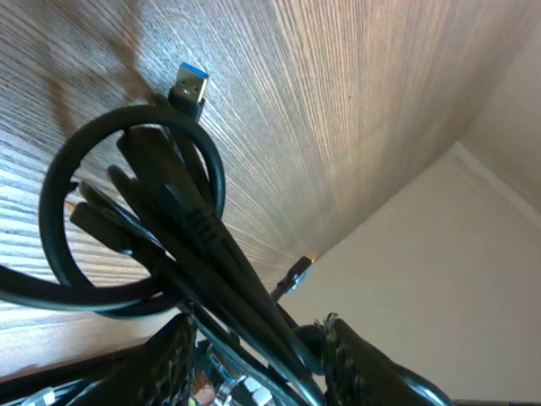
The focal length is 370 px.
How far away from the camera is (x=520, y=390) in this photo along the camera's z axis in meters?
0.805

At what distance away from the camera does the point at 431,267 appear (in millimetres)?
901

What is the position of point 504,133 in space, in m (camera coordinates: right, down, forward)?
(0.496, -0.147, 0.779)

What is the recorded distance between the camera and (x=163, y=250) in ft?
0.362

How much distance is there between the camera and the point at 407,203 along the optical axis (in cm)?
95.2

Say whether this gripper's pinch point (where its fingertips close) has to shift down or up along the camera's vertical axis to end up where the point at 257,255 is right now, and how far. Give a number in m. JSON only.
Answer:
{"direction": "down", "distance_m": 0.042}

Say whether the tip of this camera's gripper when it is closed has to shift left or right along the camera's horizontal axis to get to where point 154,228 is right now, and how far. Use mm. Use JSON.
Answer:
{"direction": "left", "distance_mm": 32}

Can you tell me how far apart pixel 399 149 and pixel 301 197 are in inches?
8.89

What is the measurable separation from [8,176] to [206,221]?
0.108m

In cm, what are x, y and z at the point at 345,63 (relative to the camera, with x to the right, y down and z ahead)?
(5.5, -10.2, 26.9)

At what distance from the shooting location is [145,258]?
11.0 centimetres

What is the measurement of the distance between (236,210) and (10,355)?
21.7 centimetres

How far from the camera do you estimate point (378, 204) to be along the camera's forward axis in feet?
2.957

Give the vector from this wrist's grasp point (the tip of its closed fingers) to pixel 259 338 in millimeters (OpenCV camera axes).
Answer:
(-1, 6, 12)

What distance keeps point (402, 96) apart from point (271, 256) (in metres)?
0.310

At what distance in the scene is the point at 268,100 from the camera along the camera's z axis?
24.2cm

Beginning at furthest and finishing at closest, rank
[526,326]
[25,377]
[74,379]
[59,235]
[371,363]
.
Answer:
[526,326], [74,379], [25,377], [59,235], [371,363]

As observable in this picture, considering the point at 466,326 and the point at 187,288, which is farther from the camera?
the point at 466,326

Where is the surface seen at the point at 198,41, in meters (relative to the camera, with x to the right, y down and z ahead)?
(-0.033, -0.074, 0.167)

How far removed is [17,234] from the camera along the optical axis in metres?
0.185

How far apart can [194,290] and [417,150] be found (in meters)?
0.662

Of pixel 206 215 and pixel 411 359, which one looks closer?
pixel 206 215

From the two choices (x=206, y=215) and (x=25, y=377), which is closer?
(x=206, y=215)

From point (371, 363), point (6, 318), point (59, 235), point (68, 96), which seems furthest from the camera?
point (6, 318)

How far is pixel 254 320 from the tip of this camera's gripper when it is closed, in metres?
0.013

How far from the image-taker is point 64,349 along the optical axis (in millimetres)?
338
